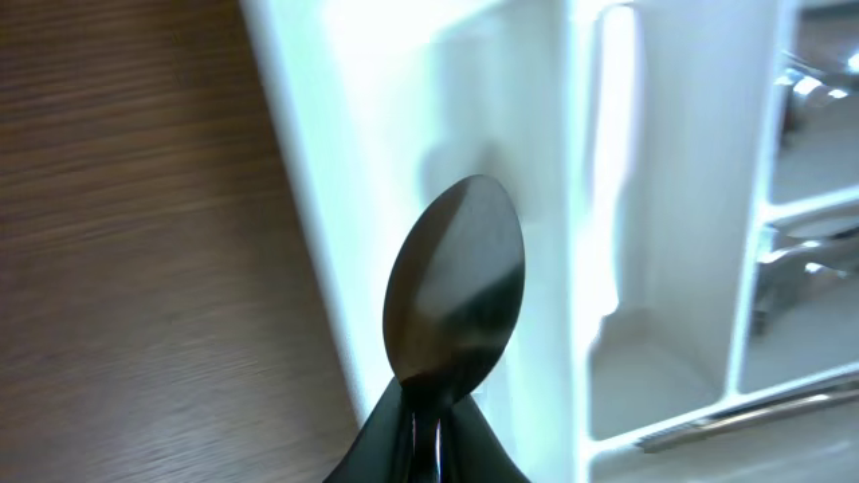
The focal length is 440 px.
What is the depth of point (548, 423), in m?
0.211
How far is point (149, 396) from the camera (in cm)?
20.0
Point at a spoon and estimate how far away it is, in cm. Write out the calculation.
Pixel: (458, 274)
Endpoints: (384, 312), (506, 343)
Apparent size = √((506 - 384)² + (343 - 312)²) = 126 px
Physical size ≈ 2.4 cm
Depth = focal length × physical size / apparent size = 440 × 2.4 / 126 = 8.4 cm
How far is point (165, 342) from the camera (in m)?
0.192
